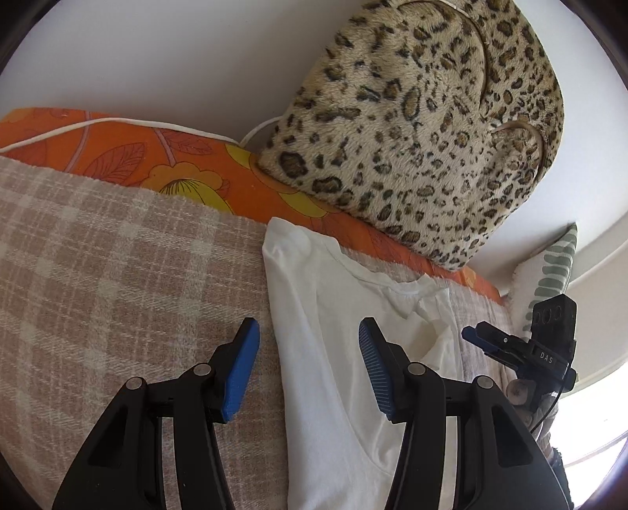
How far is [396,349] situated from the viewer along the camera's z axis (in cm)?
8.9

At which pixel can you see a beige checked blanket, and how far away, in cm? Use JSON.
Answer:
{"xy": [118, 275], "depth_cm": 9.9}

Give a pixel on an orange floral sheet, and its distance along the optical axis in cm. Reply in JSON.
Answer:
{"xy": [177, 157], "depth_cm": 15.7}

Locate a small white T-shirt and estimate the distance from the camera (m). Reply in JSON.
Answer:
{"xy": [334, 334], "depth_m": 0.157}

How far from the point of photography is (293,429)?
4.14 inches

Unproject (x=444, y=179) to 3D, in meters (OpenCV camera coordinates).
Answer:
(0.153, -0.092, 0.234)

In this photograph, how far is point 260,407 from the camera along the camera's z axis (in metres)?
0.111

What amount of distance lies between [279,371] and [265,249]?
0.243ft

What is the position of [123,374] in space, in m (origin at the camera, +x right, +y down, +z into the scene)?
(-0.089, 0.055, 0.080)

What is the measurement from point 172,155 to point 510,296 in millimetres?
944

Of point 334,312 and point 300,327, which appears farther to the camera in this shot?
point 334,312

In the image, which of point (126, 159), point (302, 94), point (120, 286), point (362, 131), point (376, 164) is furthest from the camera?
point (376, 164)

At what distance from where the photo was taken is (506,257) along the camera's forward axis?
57.8cm

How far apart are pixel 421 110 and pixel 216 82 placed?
0.666 feet

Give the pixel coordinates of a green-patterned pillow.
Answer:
(550, 267)

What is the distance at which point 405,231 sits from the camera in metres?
0.261

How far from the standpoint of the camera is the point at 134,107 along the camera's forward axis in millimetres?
173

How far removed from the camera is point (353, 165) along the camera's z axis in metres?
0.204

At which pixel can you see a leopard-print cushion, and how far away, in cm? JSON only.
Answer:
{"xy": [424, 130], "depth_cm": 19.0}

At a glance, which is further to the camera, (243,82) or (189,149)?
(243,82)

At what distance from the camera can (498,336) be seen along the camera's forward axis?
0.195m

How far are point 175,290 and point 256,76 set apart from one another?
215 mm
